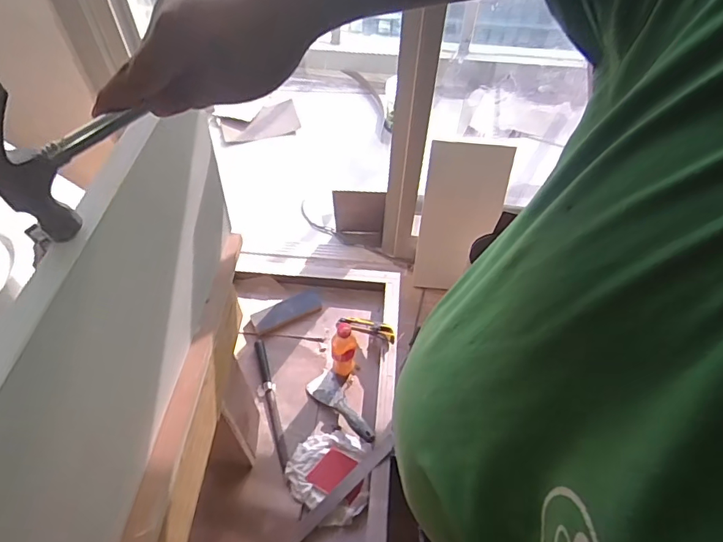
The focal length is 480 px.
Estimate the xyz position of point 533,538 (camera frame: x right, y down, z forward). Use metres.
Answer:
(0.098, 0.152, 0.271)

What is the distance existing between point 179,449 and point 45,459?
0.118m

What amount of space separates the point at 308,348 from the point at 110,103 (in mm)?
900

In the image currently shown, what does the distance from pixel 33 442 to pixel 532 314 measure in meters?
0.443

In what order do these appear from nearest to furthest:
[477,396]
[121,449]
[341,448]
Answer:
1. [477,396]
2. [121,449]
3. [341,448]

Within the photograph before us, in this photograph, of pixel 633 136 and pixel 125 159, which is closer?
pixel 633 136

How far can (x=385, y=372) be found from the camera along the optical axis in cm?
107.6

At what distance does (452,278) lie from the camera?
1.717m

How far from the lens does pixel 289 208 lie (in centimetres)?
205.9

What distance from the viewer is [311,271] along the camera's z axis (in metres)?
1.233

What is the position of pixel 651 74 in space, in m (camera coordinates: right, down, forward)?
(0.139, -0.094, 0.230)

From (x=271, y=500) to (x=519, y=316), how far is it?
0.838 m

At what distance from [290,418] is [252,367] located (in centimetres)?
15.5

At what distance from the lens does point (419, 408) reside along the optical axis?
36.9 centimetres

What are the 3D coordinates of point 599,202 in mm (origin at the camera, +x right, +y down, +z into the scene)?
(118, -34, 237)

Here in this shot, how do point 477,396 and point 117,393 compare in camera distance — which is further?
point 117,393

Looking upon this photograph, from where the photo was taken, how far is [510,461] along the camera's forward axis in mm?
280

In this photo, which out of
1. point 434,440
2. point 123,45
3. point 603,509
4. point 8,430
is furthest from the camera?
point 123,45

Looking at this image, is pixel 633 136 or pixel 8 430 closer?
pixel 633 136

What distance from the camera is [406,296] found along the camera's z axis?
5.379 feet

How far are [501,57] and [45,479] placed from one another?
2.458m

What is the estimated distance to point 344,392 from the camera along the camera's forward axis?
1082mm

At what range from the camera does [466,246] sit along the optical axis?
1.656m
